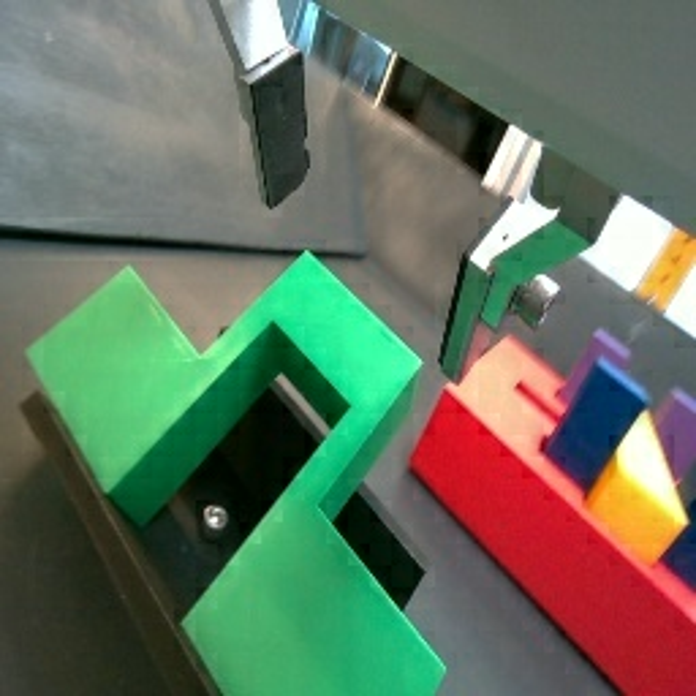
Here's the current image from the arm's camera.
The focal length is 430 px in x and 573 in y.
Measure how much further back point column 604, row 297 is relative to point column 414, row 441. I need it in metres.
0.165
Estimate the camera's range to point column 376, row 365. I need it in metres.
0.154
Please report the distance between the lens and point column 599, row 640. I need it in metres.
0.239
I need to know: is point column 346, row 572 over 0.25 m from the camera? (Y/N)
N.
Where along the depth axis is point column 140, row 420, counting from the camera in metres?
0.145
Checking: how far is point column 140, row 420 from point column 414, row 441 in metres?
0.220
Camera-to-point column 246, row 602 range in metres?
0.121
